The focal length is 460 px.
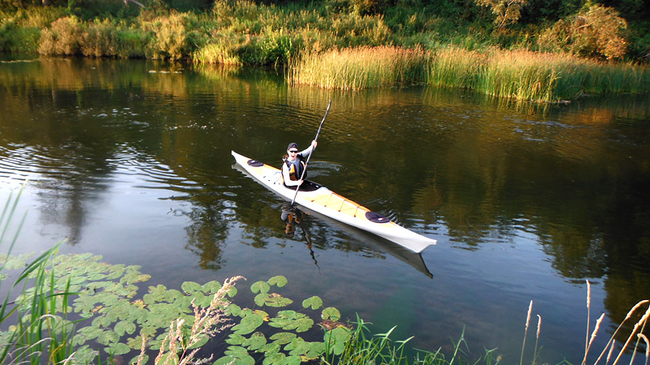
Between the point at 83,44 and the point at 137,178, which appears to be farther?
the point at 83,44

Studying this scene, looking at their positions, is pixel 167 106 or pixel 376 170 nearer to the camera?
pixel 376 170

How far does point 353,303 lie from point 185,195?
3.42 meters

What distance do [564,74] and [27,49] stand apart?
26038 millimetres

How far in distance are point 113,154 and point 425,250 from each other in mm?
5909

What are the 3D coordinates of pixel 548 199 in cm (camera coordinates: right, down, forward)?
(339, 26, 696)

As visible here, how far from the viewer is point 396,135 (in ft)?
34.1

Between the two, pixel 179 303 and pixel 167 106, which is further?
pixel 167 106

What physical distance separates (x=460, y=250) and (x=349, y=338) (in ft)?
8.58

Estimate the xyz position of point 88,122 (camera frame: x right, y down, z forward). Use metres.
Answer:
(-5.33, -1.34, 10.36)

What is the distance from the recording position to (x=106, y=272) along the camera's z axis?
4477 millimetres

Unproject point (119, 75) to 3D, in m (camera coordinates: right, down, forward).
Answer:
(-7.97, -4.14, 17.83)

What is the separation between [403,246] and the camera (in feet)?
17.8

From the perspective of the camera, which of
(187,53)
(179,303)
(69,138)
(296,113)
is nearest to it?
(179,303)

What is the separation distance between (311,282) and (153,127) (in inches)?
280

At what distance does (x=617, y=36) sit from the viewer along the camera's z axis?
17.8 meters

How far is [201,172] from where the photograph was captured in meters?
7.66

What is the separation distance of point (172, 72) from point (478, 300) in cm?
1803

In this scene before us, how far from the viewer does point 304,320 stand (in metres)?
3.82

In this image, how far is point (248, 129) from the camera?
10.5 metres

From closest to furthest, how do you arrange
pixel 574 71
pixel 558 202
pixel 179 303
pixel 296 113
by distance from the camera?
pixel 179 303
pixel 558 202
pixel 296 113
pixel 574 71

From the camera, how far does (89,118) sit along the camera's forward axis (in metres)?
10.7

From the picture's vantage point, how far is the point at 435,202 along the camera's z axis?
22.2 ft
